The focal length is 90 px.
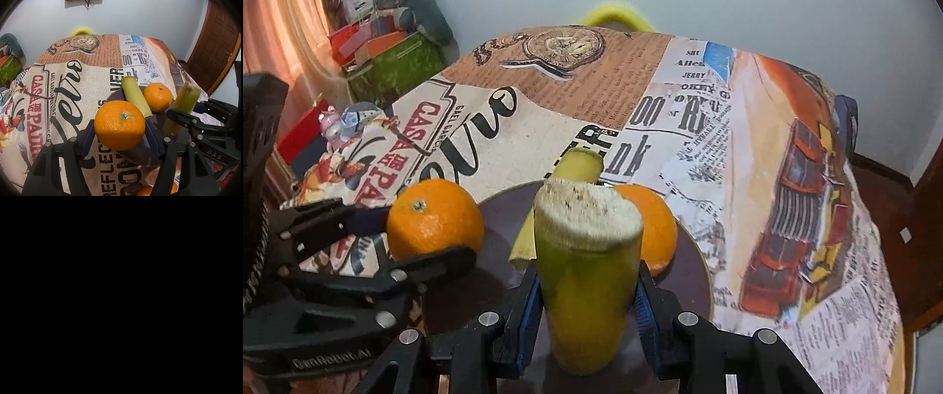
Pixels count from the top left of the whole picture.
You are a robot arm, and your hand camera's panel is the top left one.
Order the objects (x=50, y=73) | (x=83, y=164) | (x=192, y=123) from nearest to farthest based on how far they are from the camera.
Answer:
(x=192, y=123)
(x=83, y=164)
(x=50, y=73)

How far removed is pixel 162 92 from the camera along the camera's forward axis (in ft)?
0.572

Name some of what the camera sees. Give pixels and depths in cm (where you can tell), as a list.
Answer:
- dark round plate (156,117): 18.8 cm
- brown door (210,45)
- dark fruit (133,187)
- printed newspaper-style cloth (75,90): 19.5 cm

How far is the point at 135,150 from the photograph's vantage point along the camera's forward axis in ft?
0.419

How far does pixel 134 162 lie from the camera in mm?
105

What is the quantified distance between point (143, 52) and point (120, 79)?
0.582 ft

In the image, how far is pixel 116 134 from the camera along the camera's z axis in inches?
3.40

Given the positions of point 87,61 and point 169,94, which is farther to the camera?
point 87,61

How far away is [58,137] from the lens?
12.7 cm

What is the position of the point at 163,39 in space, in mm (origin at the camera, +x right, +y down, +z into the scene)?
(694, -926, 1162)

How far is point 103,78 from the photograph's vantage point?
0.809 ft

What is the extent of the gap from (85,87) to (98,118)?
0.457ft

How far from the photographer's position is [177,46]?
131.5 centimetres

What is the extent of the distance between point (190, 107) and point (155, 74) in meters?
0.200

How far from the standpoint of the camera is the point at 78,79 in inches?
8.41

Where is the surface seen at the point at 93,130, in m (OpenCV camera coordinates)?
(-0.031, 0.039, 0.099)

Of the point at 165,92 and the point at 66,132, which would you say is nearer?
the point at 66,132

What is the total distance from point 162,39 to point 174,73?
1.281 m
